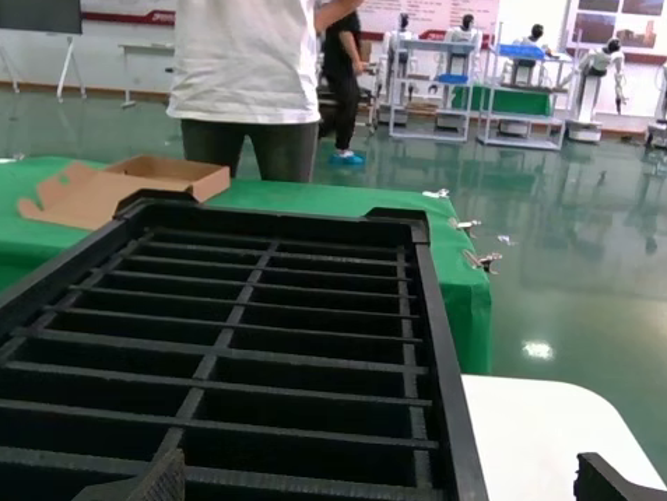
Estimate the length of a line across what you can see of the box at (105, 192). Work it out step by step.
Real size ~ 44.0 cm
Edges: (19, 202), (229, 180)
Size in the image = sqrt((229 - 19)**2 + (202 - 180)**2) = 211 px
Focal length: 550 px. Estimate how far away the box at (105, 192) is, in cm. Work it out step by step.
Depth = focal length * real size / size in the image = 550 * 44.0 / 211 = 114.7 cm
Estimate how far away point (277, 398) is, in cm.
34.5
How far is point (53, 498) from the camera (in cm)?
27.8
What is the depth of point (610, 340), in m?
2.201
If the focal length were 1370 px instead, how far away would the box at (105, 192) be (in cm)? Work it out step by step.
Depth = focal length * real size / size in the image = 1370 * 44.0 / 211 = 285.7 cm
